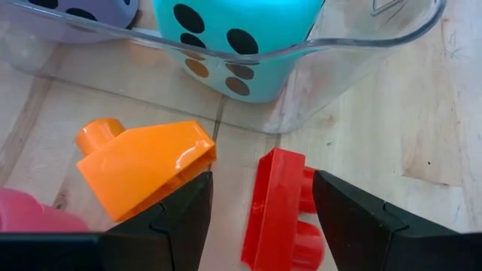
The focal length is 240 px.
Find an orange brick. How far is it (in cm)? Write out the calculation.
Pixel: (143, 167)
Endpoints: (89, 184), (186, 121)
Size in the image = √((186 − 89)² + (184 − 121)²) = 116 px
Physical size ≈ 5.8 cm
Distance = focal length × physical size / size in the image = 240 × 5.8 / 116 = 12.0 cm
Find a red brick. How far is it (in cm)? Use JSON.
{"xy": [278, 211], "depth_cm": 12.3}
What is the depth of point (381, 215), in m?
0.065
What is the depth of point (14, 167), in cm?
14.9
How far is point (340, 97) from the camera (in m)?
0.184
